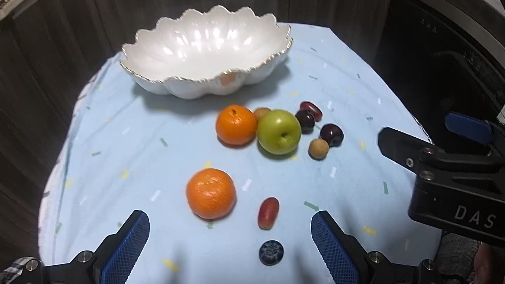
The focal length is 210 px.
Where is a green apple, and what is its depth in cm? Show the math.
Position in the image: (278, 131)
Endpoints: (256, 132), (301, 132)
Apparent size = 301 − 256 = 45 px
Physical size ≈ 4.6 cm
Distance from the camera = focal length × physical size / apparent size = 210 × 4.6 / 45 = 21.5 cm
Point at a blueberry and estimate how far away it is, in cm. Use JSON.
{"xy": [272, 249], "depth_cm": 16.4}
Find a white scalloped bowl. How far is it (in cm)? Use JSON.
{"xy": [218, 51], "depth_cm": 38.5}
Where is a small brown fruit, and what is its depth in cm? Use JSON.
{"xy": [318, 148], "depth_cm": 21.9}
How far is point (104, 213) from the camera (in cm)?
19.9
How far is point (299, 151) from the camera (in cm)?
23.5
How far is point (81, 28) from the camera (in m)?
0.470
